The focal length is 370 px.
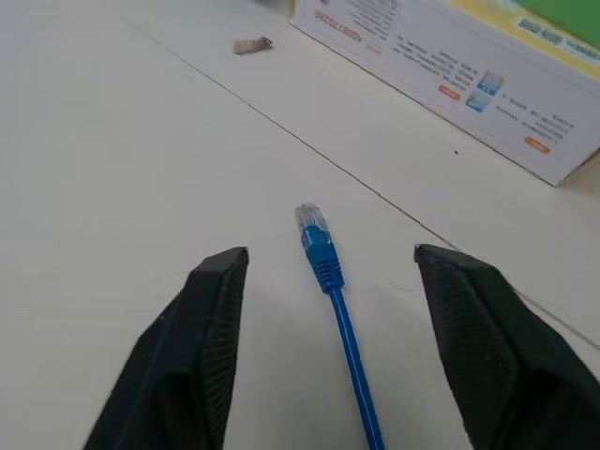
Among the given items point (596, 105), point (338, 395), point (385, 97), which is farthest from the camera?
point (385, 97)

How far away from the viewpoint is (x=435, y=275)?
0.089 m

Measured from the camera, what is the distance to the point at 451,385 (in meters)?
0.079

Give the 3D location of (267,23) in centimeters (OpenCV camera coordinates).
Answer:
(-2.1, -16.1, 29.3)

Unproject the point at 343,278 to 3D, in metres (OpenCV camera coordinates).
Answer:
(0.022, 0.025, 0.167)

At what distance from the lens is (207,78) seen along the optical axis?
238 millimetres

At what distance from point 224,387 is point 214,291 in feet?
0.066

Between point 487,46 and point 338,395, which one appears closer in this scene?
point 338,395

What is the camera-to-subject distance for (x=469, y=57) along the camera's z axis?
8.89 inches

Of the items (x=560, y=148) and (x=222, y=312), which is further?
(x=560, y=148)

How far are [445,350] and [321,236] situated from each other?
0.285 ft

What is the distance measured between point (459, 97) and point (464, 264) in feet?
0.664

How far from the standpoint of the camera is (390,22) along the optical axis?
0.806 ft

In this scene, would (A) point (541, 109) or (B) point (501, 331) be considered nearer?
(B) point (501, 331)

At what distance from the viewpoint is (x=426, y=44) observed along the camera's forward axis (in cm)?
23.8

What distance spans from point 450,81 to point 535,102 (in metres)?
0.053

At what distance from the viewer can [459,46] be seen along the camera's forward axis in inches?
8.88

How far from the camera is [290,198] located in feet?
0.630

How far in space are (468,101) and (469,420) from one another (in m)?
0.223

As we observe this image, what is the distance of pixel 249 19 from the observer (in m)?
0.291

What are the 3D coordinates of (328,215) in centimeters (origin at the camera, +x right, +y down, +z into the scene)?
(1.8, -0.5, 19.0)

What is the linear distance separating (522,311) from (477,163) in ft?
0.656

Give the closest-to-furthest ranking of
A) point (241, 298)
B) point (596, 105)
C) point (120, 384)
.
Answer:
point (120, 384) < point (241, 298) < point (596, 105)
